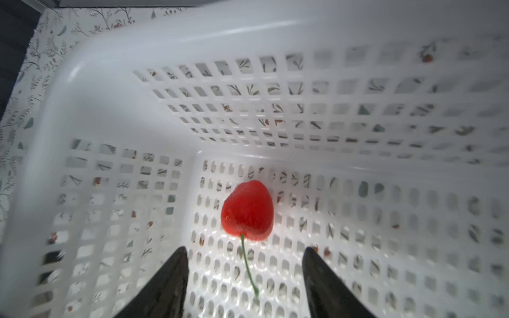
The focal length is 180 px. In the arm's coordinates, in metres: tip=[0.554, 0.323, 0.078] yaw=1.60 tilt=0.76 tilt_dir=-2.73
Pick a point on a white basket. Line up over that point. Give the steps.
White basket: at (416, 183)
Spot straight below the gripper: (270, 238)
Gap right in the image ≈ 0.100 m
Gap up in the image ≈ 0.039 m
Image right, in the arm's axes = (cos(yaw), sin(yaw)) = (cos(1.60), sin(1.60)) = (-0.029, 1.000)
Image up, in the arm's axes = (-sin(yaw), cos(yaw)) = (-1.000, -0.029)
Move = gap right × image right + gap up × image up = 0.100 × (-0.029, 1.000) + 0.039 × (-1.000, -0.029) = (-0.042, 0.099) m
Goal = tip + move = (0.554, 0.323) + (-0.042, 0.099) = (0.512, 0.422) m
Length of the move = √((-0.042)² + 0.099²) = 0.108 m
Lined up to begin with (within 0.02 m)? 0.108 ≥ 0.02, so no
